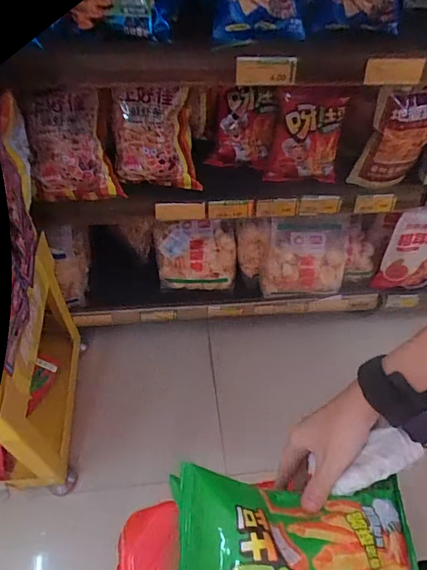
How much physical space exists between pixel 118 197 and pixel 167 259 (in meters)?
0.227

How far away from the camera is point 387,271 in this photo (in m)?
1.015

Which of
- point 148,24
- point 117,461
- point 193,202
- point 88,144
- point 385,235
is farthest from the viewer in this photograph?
point 385,235

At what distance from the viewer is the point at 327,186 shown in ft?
2.781

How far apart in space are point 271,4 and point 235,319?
696 millimetres

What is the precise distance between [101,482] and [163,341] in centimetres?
34.1

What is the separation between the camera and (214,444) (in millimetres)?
984

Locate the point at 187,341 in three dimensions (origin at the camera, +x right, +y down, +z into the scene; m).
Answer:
(-0.065, 0.141, 1.081)

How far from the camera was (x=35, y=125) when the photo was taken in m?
0.709

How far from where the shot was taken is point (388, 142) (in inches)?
30.44

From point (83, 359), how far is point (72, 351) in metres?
0.054

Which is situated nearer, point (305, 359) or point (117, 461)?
point (117, 461)

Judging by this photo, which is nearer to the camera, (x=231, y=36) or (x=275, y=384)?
(x=231, y=36)

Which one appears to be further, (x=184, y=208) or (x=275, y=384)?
(x=275, y=384)

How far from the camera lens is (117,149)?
0.767 meters

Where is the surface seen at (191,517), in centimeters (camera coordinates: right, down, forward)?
(-1.7, 17.4, 32.3)

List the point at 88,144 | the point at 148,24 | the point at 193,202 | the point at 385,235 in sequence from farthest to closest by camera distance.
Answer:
the point at 385,235 > the point at 193,202 > the point at 88,144 > the point at 148,24

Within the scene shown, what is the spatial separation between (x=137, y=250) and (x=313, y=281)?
425 mm

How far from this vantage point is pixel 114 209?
79.1cm

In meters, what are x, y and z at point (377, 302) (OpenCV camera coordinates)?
(0.397, 0.041, 1.044)

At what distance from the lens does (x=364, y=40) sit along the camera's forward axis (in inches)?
25.26

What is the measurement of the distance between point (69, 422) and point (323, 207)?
26.97 inches

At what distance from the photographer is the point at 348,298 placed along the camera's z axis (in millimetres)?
1039
